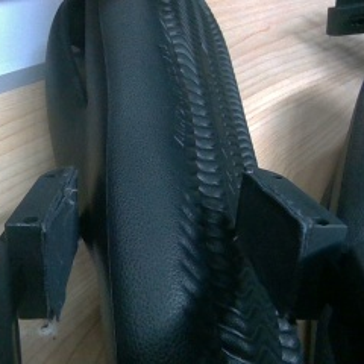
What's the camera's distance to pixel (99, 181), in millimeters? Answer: ~94 millimeters
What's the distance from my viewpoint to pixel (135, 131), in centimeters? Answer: ~9.7 centimeters
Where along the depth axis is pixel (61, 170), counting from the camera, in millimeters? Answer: ~94 millimeters
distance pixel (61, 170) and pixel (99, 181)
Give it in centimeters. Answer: ~1.2 centimeters
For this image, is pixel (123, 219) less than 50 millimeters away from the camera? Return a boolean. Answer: False
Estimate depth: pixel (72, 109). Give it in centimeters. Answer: ~12.4 centimeters
